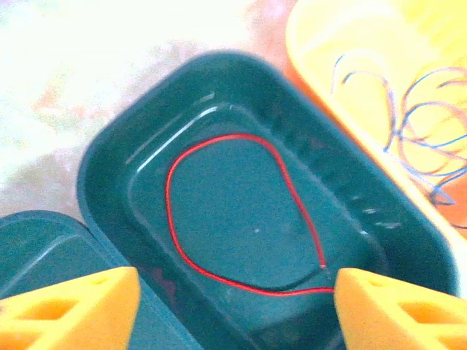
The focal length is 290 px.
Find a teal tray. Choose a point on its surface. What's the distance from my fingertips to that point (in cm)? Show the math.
Where the fingertips would meet: at (236, 264), depth ~ 9.5 cm
Teal tray: at (109, 182), depth ~ 21.1 cm
Forward = object depth - fingertip depth = 21.1 - 9.5 = 11.6 cm
Right of the fingertips ~ -9.3 cm
Down from the fingertips ~ -2.4 cm
Straight-line distance = sqrt(forward**2 + right**2 + down**2) = sqrt(11.6**2 + (-9.3)**2 + (-2.4)**2) = 15.1 cm
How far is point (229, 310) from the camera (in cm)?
23.1
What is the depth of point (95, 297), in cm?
6.8
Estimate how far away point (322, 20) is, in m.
0.251
